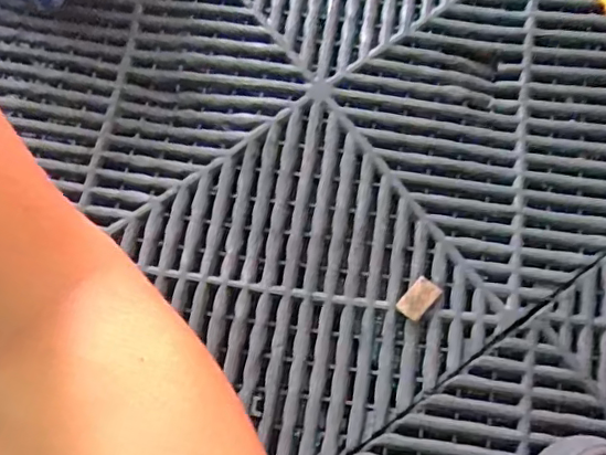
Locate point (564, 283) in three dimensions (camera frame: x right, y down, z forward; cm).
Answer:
(16.5, 3.5, 39.0)

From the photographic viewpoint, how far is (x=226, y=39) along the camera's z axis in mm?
443

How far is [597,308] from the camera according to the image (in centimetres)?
38.7

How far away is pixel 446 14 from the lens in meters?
0.441

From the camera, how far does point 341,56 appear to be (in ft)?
1.432

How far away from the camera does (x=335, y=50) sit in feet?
1.438

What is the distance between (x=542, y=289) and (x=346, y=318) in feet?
0.411

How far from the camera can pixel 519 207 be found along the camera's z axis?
0.407 metres

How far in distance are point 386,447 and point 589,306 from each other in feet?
0.507

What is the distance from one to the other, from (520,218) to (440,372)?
0.114 metres

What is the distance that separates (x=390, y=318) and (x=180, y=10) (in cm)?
26.4

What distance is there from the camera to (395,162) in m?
0.415

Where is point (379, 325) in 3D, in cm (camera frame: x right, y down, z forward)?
(4.9, 6.2, 39.4)

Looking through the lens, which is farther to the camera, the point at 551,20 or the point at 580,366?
the point at 551,20

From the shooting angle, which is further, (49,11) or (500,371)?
(49,11)

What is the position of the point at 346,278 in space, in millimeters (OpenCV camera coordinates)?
(28, 33, 403)

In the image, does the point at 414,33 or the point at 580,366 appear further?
the point at 414,33

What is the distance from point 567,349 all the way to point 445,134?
0.159m

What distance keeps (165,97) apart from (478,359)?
0.901ft

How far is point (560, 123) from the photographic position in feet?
1.384

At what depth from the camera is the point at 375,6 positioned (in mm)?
450
